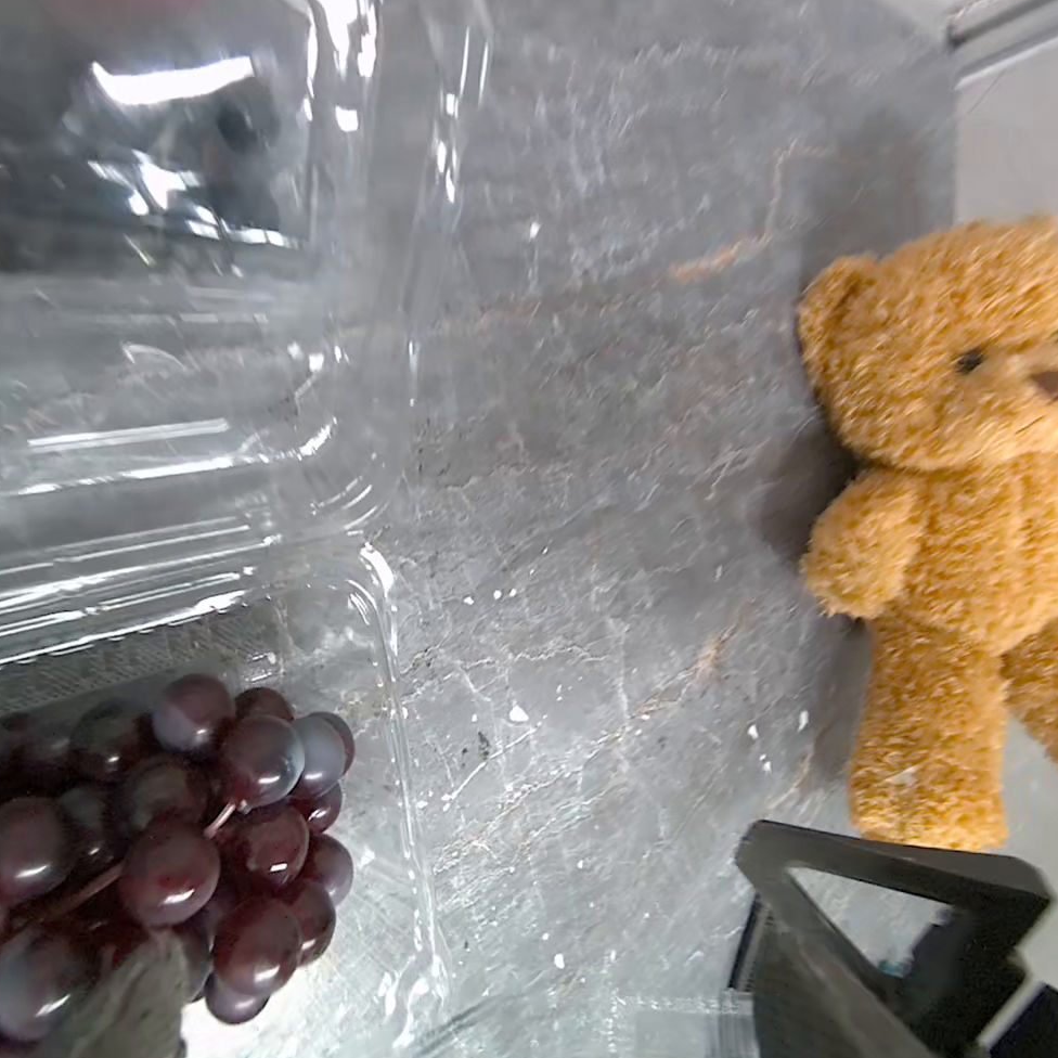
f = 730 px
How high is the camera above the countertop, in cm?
22.1 cm
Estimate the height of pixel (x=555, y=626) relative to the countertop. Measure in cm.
0.0 cm
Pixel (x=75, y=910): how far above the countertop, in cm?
6.3 cm
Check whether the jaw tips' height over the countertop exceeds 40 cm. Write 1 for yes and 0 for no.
0
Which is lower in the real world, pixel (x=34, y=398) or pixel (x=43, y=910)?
Pixel (x=34, y=398)
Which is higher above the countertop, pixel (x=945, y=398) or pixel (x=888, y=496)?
Pixel (x=945, y=398)
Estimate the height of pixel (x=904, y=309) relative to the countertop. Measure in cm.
5.0 cm
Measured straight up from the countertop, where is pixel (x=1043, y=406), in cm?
10.0 cm
